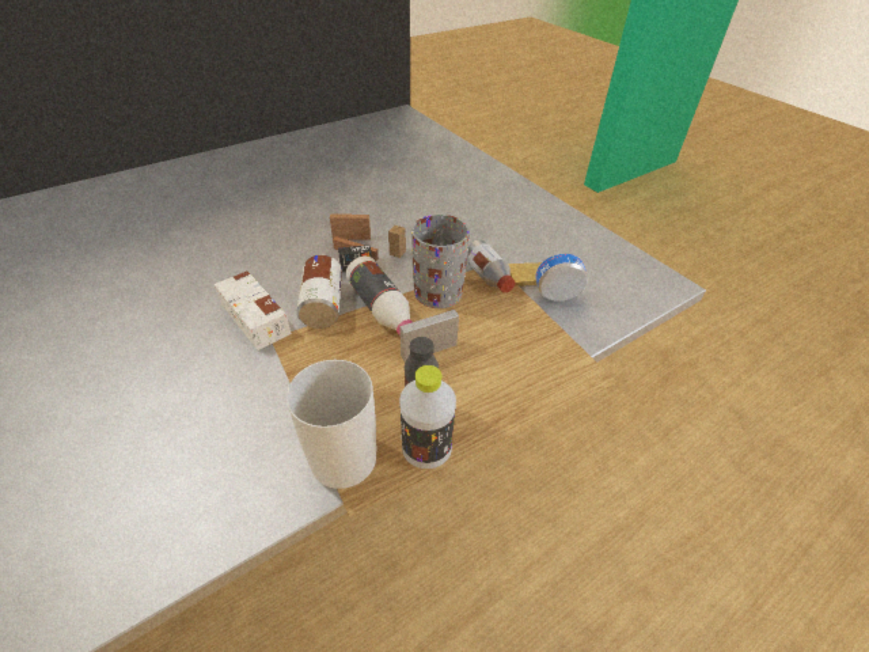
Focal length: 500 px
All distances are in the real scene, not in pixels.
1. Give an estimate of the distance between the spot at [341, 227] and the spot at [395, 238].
5 inches
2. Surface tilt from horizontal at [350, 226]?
90 degrees
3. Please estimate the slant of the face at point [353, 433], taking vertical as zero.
0 degrees
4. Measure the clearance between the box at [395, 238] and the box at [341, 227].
2 inches
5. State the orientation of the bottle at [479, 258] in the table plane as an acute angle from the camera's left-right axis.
63 degrees
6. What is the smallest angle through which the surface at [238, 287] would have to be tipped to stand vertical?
90 degrees
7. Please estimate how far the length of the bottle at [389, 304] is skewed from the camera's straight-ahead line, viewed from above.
32 degrees
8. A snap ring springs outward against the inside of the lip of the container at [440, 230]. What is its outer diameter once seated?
3 inches
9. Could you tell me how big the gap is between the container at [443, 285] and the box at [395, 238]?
3 inches
